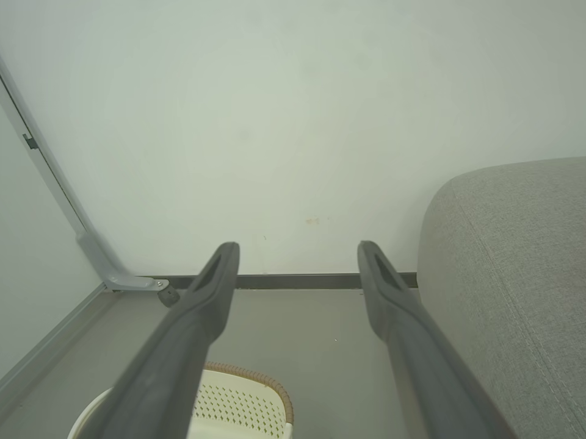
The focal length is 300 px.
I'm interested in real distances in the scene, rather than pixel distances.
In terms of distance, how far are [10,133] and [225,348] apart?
69.1cm

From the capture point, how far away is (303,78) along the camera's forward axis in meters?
0.547

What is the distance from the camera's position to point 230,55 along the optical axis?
21.91 inches

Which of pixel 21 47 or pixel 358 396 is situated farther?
pixel 21 47

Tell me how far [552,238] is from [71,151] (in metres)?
0.939

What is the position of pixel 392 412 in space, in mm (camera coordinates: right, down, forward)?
(172, 335, 477)

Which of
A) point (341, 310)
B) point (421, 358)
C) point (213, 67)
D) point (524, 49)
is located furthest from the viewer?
point (341, 310)

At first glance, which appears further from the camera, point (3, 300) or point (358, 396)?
point (3, 300)

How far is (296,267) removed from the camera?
0.767 metres

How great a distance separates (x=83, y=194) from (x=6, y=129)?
204 millimetres

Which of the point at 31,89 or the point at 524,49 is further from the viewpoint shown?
the point at 31,89

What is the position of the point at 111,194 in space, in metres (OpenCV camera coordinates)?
(-0.464, -0.062, 0.786)

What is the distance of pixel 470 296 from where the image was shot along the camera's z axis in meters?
0.303

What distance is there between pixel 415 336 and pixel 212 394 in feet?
1.735

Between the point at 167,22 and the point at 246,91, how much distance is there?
175mm

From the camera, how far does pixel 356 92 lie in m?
0.536

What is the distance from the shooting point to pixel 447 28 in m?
0.457

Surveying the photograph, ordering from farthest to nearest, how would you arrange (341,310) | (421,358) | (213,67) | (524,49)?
(341,310), (213,67), (524,49), (421,358)

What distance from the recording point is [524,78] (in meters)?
0.460

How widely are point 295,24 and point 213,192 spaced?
0.378 metres

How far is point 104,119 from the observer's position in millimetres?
682

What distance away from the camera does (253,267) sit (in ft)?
2.628

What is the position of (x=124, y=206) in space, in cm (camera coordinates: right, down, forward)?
(-43.7, -3.3, 79.4)
